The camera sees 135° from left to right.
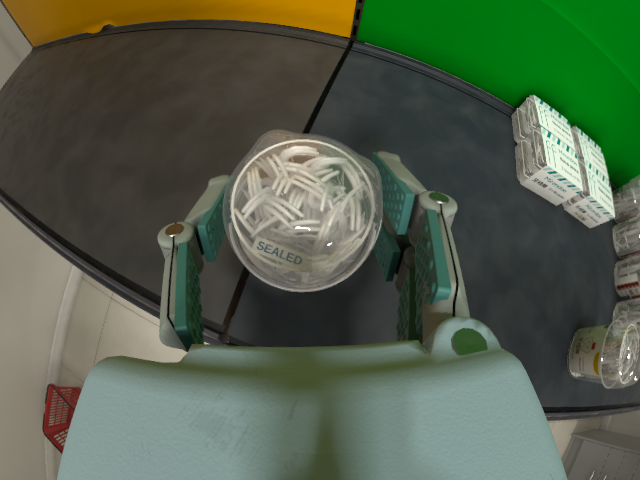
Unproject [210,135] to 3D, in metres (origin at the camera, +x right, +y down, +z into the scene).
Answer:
(-0.103, -0.099, 0.230)

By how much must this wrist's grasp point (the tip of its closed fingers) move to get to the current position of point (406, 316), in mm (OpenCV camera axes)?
(37, 43, -44)

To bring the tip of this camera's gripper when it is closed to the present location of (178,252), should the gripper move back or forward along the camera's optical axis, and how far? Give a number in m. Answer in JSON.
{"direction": "back", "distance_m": 0.047}

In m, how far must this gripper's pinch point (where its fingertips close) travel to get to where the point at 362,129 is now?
0.149

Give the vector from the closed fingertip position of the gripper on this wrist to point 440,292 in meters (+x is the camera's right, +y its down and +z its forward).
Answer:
(0.035, 0.029, -0.073)

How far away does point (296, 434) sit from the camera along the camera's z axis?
2.9cm

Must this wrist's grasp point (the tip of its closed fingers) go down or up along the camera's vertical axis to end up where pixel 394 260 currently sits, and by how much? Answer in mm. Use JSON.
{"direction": "down", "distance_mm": 26}

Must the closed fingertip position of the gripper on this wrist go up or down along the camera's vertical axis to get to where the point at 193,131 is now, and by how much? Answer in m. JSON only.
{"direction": "up", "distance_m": 0.088}

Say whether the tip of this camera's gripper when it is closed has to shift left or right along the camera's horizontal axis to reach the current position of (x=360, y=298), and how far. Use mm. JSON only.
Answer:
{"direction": "right", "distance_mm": 39}

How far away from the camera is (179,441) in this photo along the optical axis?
0.025 metres

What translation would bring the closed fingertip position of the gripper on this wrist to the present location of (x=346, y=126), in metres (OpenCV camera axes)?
(0.033, -0.089, 0.111)

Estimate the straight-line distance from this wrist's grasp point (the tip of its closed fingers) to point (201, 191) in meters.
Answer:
0.128

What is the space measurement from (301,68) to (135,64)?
240mm

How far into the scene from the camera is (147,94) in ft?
0.798

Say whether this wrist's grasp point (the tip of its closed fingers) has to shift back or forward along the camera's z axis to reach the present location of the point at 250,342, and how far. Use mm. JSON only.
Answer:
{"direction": "forward", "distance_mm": 57}

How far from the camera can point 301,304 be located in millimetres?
196

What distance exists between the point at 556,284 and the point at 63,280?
193.6cm

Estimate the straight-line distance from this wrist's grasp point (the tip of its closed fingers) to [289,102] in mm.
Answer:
167

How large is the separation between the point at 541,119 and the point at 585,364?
0.270 metres

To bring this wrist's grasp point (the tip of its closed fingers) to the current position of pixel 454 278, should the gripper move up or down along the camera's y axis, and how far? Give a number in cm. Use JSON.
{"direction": "down", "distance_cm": 2.7}
